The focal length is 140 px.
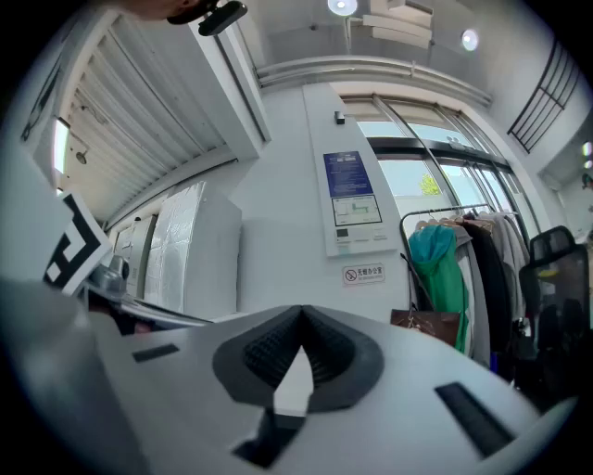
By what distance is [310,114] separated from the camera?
1405mm

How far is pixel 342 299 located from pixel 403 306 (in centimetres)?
35.8

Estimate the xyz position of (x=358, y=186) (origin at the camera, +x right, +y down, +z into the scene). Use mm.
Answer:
(406, -349, 905)

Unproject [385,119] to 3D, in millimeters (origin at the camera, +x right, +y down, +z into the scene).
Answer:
(1403, -1907, 1669)

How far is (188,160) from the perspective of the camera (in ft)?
4.645

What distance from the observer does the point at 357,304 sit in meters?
0.696

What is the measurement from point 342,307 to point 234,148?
1587 millimetres

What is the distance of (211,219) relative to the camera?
2.113 feet

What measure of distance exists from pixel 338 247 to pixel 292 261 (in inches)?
11.44

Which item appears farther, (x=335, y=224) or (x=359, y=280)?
(x=335, y=224)

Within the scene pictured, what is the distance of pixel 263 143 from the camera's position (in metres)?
1.356

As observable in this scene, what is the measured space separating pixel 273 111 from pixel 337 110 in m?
0.951

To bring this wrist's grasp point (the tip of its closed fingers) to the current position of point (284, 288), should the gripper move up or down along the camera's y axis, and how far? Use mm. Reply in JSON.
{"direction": "down", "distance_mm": 261}

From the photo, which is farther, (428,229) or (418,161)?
(418,161)

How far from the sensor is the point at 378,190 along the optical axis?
86.7 centimetres

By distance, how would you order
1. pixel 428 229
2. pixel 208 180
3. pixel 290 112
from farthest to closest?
pixel 290 112 → pixel 208 180 → pixel 428 229

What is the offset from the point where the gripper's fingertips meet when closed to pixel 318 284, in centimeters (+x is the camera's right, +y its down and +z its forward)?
(11.2, 22.4, 66.8)

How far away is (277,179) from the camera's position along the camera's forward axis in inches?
43.33

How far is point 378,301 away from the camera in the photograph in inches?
26.60

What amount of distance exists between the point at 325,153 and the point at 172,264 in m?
1.287

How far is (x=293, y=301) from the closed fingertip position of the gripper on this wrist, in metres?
0.733

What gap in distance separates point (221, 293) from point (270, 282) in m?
0.287

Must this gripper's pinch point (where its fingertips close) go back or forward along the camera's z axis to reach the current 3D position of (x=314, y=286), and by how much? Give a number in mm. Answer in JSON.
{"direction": "forward", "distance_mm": 668}

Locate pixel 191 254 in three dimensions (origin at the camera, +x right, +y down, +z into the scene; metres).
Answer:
(-0.464, 0.080, 0.508)

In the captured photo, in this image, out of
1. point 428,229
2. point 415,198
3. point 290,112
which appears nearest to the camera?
point 428,229

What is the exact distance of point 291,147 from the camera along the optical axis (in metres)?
1.226
